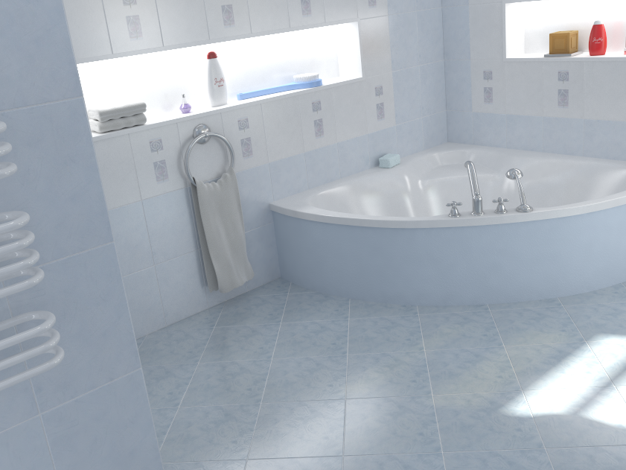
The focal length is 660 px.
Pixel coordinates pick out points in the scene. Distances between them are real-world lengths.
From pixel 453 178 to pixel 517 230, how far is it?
1.03 metres

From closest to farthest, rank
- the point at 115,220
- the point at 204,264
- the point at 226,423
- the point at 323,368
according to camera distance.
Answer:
the point at 226,423 → the point at 323,368 → the point at 115,220 → the point at 204,264

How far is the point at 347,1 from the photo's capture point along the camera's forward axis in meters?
3.69

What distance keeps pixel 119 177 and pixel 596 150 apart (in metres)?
2.60

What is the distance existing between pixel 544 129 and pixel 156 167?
2297 mm

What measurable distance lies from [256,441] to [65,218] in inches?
50.3

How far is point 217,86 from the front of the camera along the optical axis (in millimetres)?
3342

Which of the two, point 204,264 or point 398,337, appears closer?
point 398,337

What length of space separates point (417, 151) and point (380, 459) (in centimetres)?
252

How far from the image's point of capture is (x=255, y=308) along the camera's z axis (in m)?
3.42

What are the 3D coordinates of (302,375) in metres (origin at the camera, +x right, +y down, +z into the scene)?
(-0.04, 0.59, 2.76)

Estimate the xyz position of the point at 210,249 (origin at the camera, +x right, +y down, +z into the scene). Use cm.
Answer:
(-52, 7, 332)

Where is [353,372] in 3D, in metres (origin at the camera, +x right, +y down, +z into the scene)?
(0.17, 0.57, 2.75)

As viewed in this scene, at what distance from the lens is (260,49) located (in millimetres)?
3607

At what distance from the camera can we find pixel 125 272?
3125mm

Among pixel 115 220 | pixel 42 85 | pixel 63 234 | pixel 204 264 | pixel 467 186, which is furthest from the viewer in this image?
pixel 467 186

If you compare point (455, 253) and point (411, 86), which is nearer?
point (455, 253)

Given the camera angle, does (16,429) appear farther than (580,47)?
No

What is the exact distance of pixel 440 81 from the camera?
435cm

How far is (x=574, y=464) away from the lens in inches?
83.1

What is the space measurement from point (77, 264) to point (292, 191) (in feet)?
7.51

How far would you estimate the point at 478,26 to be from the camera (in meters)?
4.06

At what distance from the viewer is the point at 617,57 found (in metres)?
3.48
